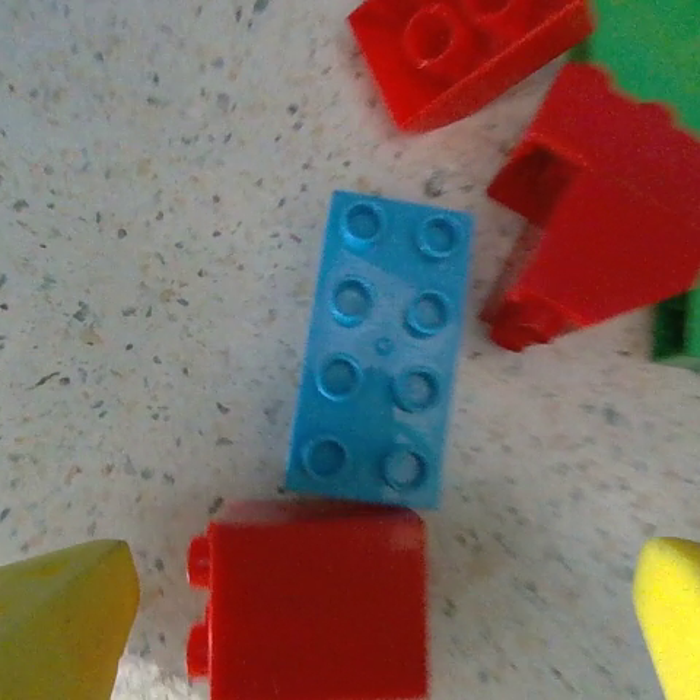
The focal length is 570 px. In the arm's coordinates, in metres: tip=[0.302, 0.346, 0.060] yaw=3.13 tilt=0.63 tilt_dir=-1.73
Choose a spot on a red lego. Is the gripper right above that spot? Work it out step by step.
Red lego: pixel (317, 584)
Spot straight below the gripper: (378, 558)
Offset right in the image ≈ -0.011 m
Offset up in the image ≈ -0.004 m
Image right, in the arm's axes = (cos(yaw), sin(yaw)) = (cos(3.13), sin(3.13)) = (-1.000, 0.012)
Image up, in the arm's axes = (-sin(yaw), cos(yaw)) = (-0.012, -1.000)
Move = offset right * image right + offset up * image up = -0.011 * (-1.000, 0.012) + (-0.004) * (-0.012, -1.000) = (0.011, 0.004) m
New position = tip + move = (0.302, 0.346) + (0.011, 0.004) = (0.313, 0.350) m
Length of the move = sqrt(0.011^2 + 0.004^2) = 0.012 m
Lined up (within 0.02 m)? 0.012 < 0.02, so yes
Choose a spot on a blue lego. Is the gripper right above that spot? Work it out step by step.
Blue lego: pixel (384, 331)
Spot straight below the gripper: (378, 558)
Offset right in the image ≈ 0.002 m
Offset up in the image ≈ 0.043 m
Image right, in the arm's axes = (cos(yaw), sin(yaw)) = (cos(3.13), sin(3.13)) = (-1.000, 0.012)
Image up, in the arm's axes = (-sin(yaw), cos(yaw)) = (-0.012, -1.000)
Move = offset right * image right + offset up * image up = 0.002 * (-1.000, 0.012) + 0.043 * (-0.012, -1.000) = (-0.003, -0.043) m
New position = tip + move = (0.302, 0.346) + (-0.003, -0.043) = (0.299, 0.303) m
Length of the move = sqrt((-0.003)^2 + (-0.043)^2) = 0.043 m
Lined up (within 0.02 m)? 0.043 >= 0.02, so no
